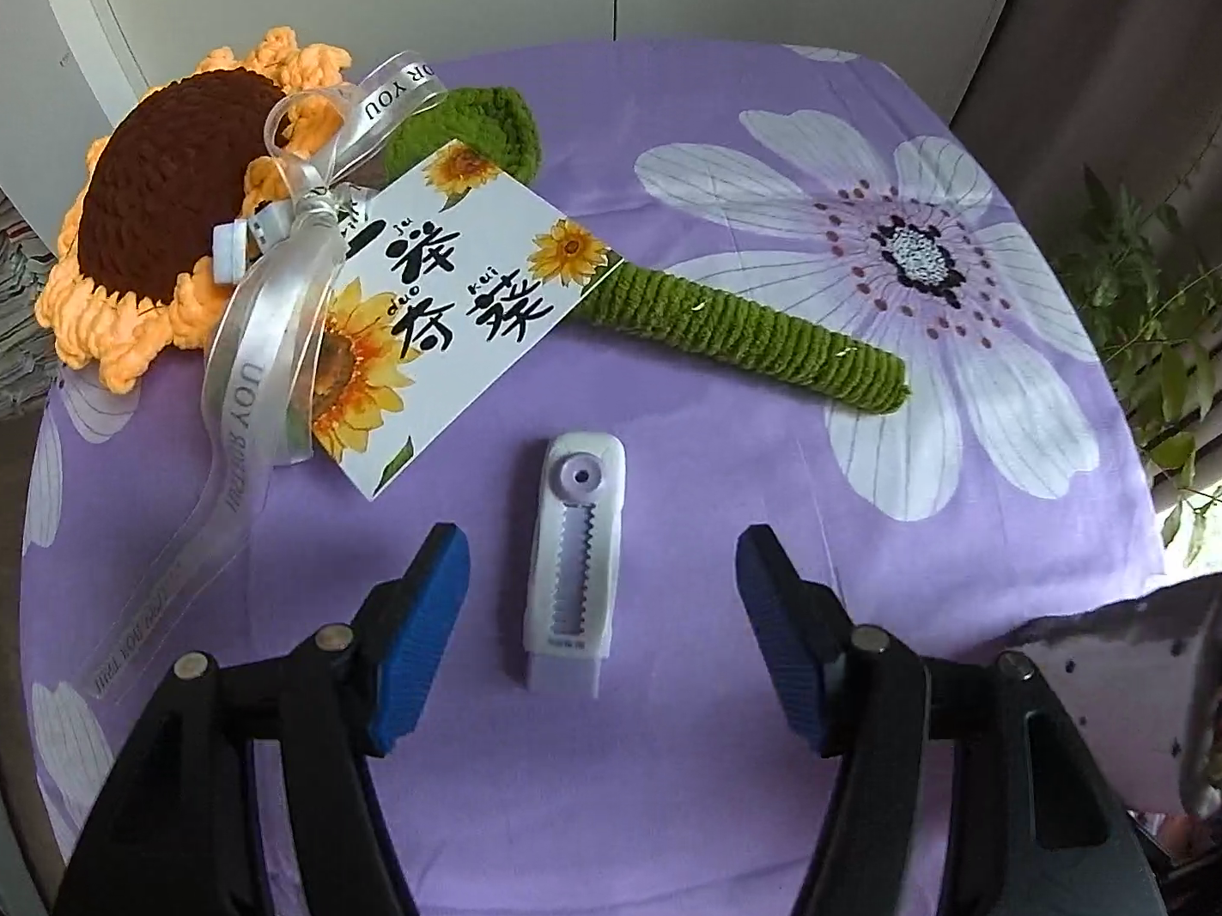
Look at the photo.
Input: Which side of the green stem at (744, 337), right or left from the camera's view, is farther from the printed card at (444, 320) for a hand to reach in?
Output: right
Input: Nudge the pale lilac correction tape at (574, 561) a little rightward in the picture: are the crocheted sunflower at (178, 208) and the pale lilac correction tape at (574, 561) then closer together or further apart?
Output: further apart
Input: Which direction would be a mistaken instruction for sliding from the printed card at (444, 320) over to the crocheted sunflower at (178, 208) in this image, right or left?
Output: right
